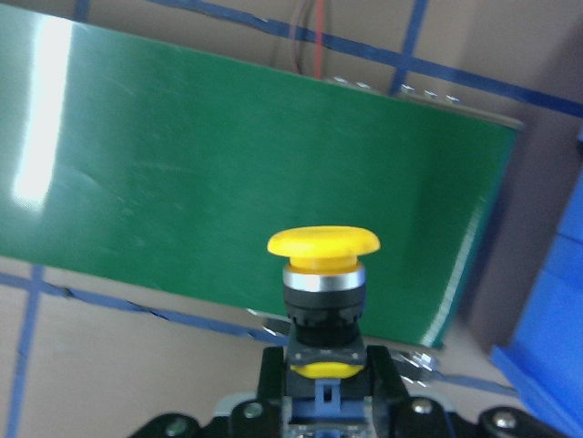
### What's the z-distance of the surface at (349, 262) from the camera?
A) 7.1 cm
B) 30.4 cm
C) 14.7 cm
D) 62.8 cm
C) 14.7 cm

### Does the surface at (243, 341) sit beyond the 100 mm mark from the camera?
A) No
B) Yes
B) Yes

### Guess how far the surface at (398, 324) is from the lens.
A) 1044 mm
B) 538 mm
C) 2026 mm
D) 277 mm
D) 277 mm

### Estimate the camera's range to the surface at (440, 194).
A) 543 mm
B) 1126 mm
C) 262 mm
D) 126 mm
C) 262 mm

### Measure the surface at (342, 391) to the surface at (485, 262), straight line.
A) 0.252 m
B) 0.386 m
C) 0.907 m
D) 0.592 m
A) 0.252 m

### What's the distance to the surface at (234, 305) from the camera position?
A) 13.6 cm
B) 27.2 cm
B) 27.2 cm

